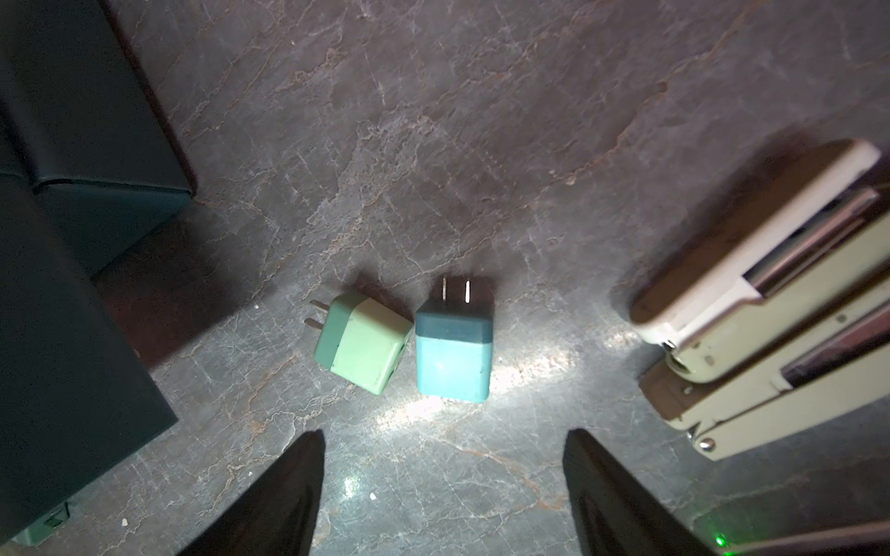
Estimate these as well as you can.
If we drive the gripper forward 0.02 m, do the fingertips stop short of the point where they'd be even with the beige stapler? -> Yes
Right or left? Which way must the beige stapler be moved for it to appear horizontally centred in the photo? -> Left
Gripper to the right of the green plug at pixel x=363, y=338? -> Yes
